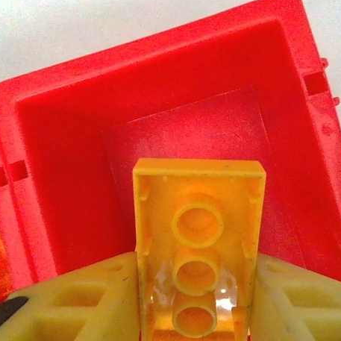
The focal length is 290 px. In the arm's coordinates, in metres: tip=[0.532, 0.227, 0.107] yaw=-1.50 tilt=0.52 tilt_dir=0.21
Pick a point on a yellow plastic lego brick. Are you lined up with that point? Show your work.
Yellow plastic lego brick: pixel (198, 206)
Going straight down, the gripper lands at: (194, 266)
Error right in the picture ≈ 0.002 m
Error up in the picture ≈ 0.021 m
Picture right, in the arm's axes = (cos(yaw), sin(yaw)) = (cos(-1.50), sin(-1.50)) = (0.071, -0.997)
Picture up, in the arm's axes = (-sin(yaw), cos(yaw)) = (0.997, 0.071)
Move = error right · picture right + error up · picture up = 0.002 · (0.071, -0.997) + 0.021 · (0.997, 0.071) = (0.021, -0.001) m
Goal = tip + move = (0.532, 0.227) + (0.021, -0.001) = (0.553, 0.226) m
Distance to move = √(0.021² + (-0.001)²) = 0.021 m
Lined up (within 0.02 m)? 0.021 ≥ 0.02, so no
